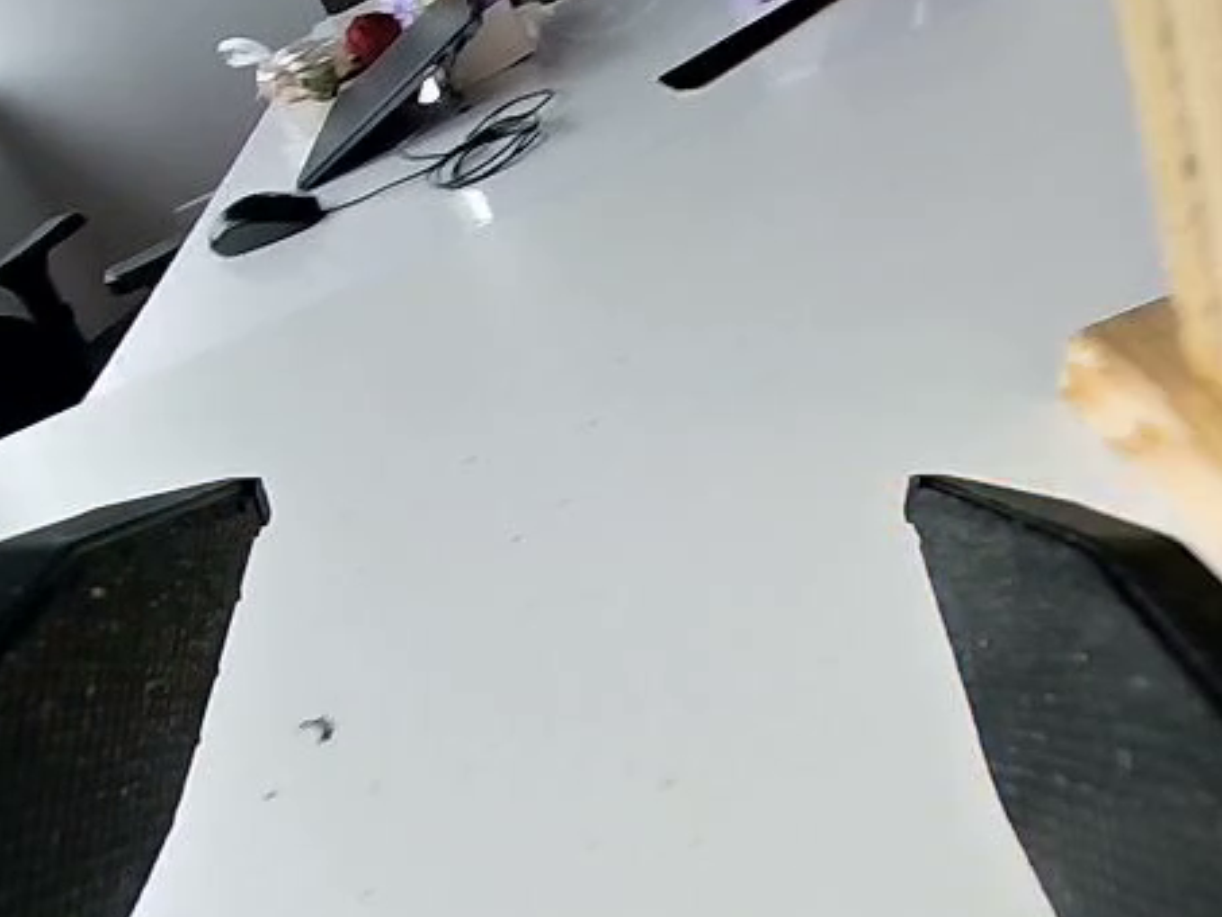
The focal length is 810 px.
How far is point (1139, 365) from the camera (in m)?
0.216
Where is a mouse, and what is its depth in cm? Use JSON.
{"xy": [263, 217], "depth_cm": 78.8}
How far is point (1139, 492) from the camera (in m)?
0.232
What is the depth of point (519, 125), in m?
0.757
